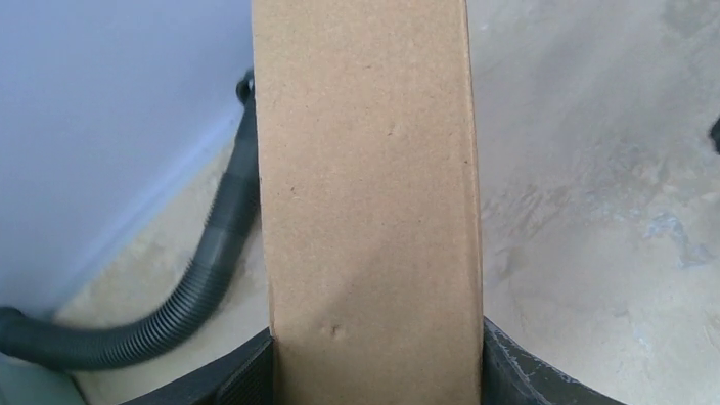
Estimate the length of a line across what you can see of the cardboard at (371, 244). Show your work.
True size ≈ 5.7 cm
Edges: (265, 249), (478, 240)
Size in pixels = √((478 − 265)² + (249 − 240)²) = 213 px
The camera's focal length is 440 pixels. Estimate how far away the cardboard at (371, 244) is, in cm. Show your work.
Depth = focal length × true size / size in pixels = 440 × 5.7 / 213 = 11.8 cm
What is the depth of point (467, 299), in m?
0.115
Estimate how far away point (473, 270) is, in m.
0.116
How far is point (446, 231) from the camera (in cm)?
11.5
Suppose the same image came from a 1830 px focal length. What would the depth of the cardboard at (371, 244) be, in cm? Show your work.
Depth = focal length × true size / size in pixels = 1830 × 5.7 / 213 = 49.0 cm
